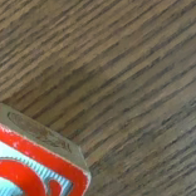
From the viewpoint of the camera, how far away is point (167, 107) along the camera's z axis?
13.2 cm

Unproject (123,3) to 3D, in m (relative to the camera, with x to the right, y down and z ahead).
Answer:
(0.007, -0.029, 0.126)

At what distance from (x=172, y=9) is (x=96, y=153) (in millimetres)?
50

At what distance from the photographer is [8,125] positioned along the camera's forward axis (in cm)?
9.6

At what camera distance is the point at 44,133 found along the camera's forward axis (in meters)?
0.113

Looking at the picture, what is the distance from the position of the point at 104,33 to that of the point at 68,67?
0.60 inches

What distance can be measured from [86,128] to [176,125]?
0.028 m

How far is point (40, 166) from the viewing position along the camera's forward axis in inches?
3.77

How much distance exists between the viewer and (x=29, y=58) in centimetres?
12.4

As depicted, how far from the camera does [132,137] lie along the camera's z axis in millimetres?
131

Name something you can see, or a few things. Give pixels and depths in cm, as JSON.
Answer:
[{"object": "red-framed block", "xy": [11, 177], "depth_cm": 9.5}]

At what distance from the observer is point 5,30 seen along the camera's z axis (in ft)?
0.400

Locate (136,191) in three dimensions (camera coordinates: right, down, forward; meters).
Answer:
(0.011, 0.029, 0.133)

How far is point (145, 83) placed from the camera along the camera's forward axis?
130mm

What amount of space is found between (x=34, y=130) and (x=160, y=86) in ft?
0.141
